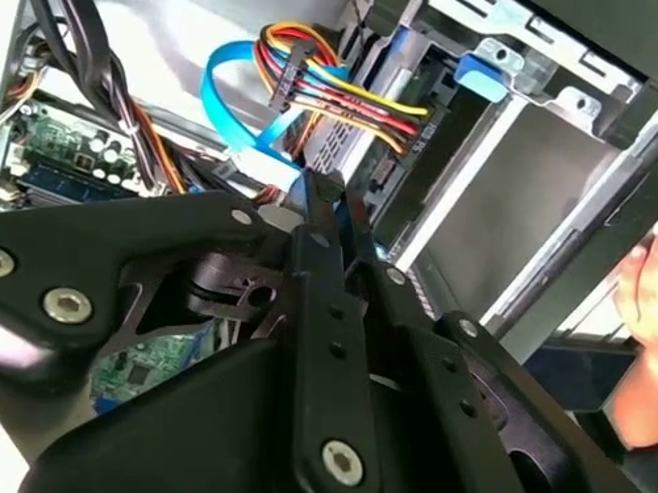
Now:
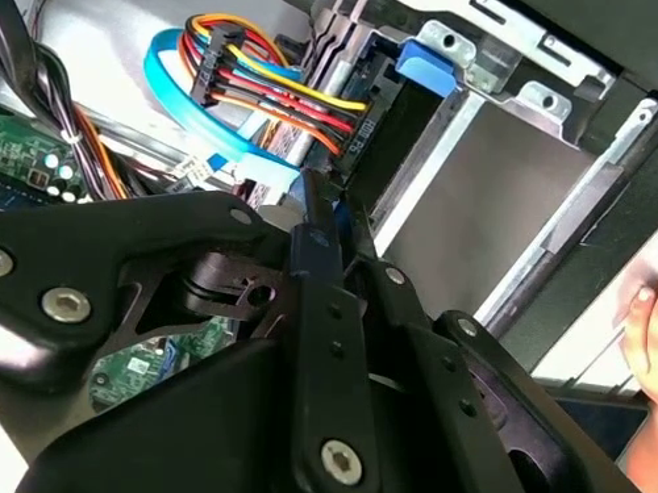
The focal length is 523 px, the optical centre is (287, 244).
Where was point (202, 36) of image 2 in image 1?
[279, 49]
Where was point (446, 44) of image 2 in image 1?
[499, 56]
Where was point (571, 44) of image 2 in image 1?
[607, 58]
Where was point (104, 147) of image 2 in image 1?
[158, 136]
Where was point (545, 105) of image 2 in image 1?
[579, 106]
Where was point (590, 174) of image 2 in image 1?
[614, 165]
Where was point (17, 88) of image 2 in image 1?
[84, 87]
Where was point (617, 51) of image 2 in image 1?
[646, 65]
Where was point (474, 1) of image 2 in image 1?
[529, 25]
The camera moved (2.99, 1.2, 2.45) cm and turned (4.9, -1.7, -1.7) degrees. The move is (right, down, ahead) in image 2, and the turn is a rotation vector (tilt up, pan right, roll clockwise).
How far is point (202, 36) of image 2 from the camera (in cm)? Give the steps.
Match in image 1: (279, 49)
Lens distortion: small
Corrected for the turn = (279, 49) rotated by (-4.9, 1.7, 1.7) degrees = (300, 99)
Parallax in x = 300 − 202 = 98 px
Pixels from centre = 300 − 287 = 13 px
Depth = (focal length × move right − pixels from centre × move ahead) ÷ parallax = (523 × 2.99 − 13 × 2.45) ÷ 98 = (1563.77 − 31.85) ÷ 98 = 1531.92 ÷ 98 = 15.6 cm
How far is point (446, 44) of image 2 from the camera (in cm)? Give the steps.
Match in image 1: (499, 56)
Lens distortion: small
Corrected for the turn = (499, 56) rotated by (-4.9, 1.7, 1.7) degrees = (516, 110)
Parallax in x = 516 − 446 = 70 px
Pixels from centre = 516 − 287 = 229 px
Depth = (focal length × move right − pixels from centre × move ahead) ÷ parallax = (523 × 2.99 − 229 × 2.45) ÷ 70 = (1563.77 − 561.05) ÷ 70 = 1002.72 ÷ 70 = 14.3 cm
